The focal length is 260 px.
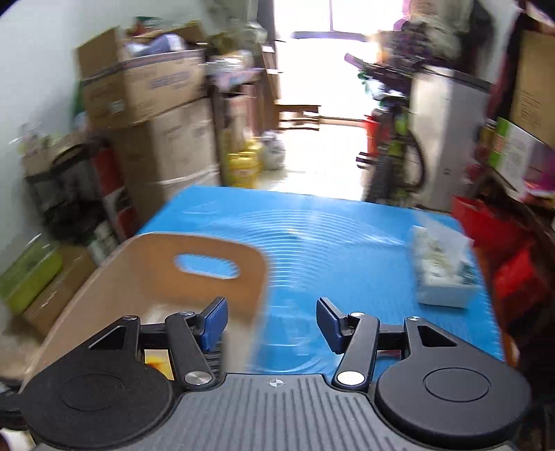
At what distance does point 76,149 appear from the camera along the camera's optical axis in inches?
28.23

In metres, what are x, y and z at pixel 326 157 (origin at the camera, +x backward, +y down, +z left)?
(-1.953, -0.682, -0.391)

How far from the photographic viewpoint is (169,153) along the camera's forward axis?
889 mm

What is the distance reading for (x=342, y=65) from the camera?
235.3 cm

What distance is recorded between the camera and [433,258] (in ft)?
1.079

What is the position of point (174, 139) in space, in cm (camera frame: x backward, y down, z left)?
(-89.3, -40.5, 39.6)

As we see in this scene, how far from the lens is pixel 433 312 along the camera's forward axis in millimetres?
320

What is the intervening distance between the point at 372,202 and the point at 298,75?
264.1 centimetres

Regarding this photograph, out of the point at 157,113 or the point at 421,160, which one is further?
the point at 421,160

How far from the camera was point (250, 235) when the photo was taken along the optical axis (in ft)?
1.563

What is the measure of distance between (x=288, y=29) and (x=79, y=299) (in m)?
3.086

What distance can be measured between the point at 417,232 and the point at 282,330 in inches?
10.68

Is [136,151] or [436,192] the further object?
[436,192]

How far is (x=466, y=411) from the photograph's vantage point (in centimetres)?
3.6

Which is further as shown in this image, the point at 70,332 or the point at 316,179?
the point at 316,179

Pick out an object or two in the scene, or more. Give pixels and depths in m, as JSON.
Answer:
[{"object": "tissue pack", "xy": [442, 273], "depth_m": 0.306}]

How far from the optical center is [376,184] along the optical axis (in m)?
0.606

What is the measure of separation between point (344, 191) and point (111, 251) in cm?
133.4
